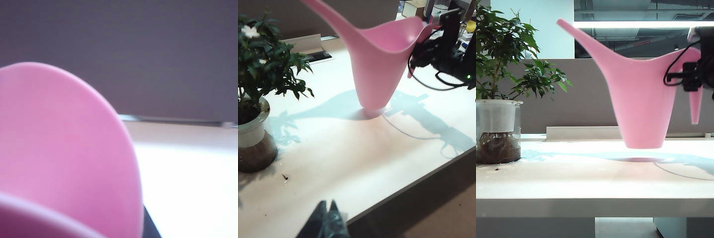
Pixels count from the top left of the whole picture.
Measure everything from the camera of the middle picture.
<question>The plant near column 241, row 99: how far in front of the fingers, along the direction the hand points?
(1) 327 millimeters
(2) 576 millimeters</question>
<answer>(1)</answer>
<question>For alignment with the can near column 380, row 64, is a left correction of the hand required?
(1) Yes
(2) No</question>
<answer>(2)</answer>
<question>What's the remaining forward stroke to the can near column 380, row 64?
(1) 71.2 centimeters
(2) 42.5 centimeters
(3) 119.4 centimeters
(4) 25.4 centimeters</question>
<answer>(2)</answer>
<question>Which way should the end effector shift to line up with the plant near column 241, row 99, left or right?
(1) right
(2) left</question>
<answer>(2)</answer>
